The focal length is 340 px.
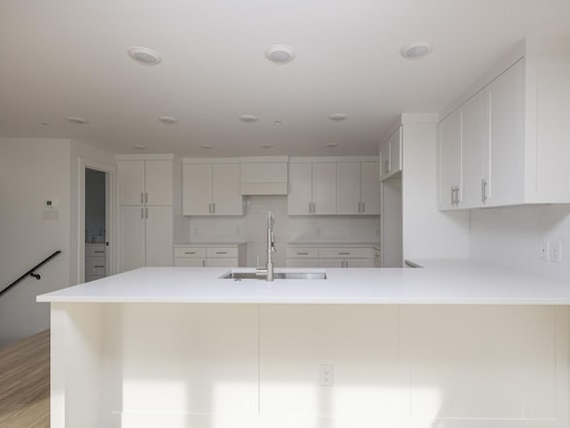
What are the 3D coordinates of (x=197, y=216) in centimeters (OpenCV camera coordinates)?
(-145, 3, 570)

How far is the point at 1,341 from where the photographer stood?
13.8ft

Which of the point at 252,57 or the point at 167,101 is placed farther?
the point at 167,101

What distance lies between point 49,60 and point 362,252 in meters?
4.21

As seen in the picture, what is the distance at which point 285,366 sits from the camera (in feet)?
6.39

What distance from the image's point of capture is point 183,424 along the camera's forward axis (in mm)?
1972

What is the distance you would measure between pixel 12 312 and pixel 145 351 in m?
3.34

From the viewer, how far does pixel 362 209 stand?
526 centimetres

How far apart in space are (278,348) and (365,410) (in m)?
0.60

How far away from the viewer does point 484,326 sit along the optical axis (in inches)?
73.4

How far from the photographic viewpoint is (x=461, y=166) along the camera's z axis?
262cm

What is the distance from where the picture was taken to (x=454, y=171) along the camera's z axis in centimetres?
275

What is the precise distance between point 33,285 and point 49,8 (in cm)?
368

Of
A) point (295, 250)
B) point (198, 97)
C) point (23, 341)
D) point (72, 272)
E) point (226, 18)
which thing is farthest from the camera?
point (295, 250)

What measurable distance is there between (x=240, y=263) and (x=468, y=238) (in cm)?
333

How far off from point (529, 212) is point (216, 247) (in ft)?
13.2

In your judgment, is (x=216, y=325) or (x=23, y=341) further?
(x=23, y=341)

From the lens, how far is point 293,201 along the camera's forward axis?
5.37m

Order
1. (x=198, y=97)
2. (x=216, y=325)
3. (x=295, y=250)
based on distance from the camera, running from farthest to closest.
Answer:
(x=295, y=250) > (x=198, y=97) > (x=216, y=325)

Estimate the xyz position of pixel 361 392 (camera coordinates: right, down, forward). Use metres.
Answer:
(0.43, 1.01, 1.91)

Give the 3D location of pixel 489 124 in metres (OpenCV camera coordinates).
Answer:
(1.36, -0.59, 2.21)

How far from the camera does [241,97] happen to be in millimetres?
2732

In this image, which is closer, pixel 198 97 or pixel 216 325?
pixel 216 325
